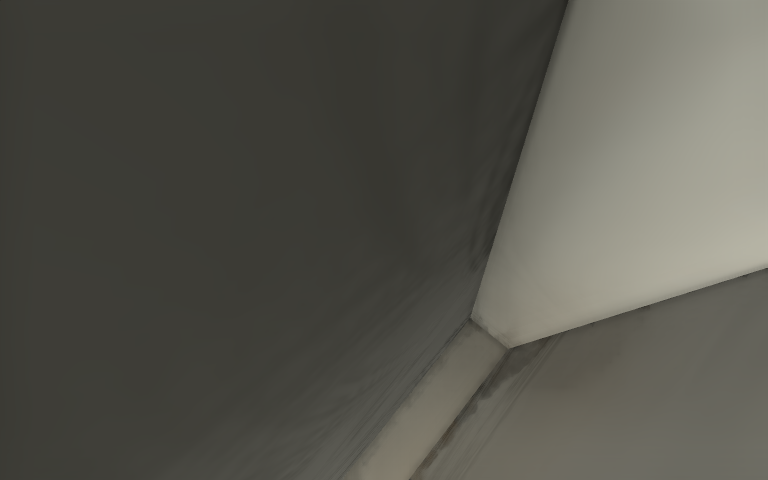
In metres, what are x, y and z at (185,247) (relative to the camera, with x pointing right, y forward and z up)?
(-0.045, 0.072, -0.002)

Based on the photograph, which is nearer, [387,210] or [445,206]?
[387,210]

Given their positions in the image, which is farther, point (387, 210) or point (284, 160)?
point (387, 210)

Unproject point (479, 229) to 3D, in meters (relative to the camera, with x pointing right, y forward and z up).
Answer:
(0.094, 0.318, 0.010)

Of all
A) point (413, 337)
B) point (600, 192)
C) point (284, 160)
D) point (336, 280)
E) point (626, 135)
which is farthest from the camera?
point (413, 337)

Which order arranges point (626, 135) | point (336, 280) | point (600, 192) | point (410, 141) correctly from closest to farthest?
point (410, 141), point (336, 280), point (626, 135), point (600, 192)

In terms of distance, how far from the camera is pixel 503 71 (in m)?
0.144

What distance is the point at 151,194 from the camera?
2.35 inches

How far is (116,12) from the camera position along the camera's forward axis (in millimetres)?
43

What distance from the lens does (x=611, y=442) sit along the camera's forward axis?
0.205 metres

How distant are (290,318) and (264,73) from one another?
0.094m

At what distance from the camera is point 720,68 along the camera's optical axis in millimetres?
133

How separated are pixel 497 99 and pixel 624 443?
0.700ft

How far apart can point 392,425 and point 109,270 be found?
47.96 inches

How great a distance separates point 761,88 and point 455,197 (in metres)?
0.132

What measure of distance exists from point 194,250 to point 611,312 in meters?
0.431

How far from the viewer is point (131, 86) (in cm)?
4.8

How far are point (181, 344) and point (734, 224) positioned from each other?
0.273 m

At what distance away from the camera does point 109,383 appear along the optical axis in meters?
0.079

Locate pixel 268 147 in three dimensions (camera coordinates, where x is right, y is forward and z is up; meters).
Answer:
(-0.026, 0.073, 0.021)

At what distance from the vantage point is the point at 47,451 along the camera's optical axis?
7.7cm

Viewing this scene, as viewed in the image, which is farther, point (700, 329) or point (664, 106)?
point (700, 329)

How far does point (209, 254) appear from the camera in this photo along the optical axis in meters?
0.079
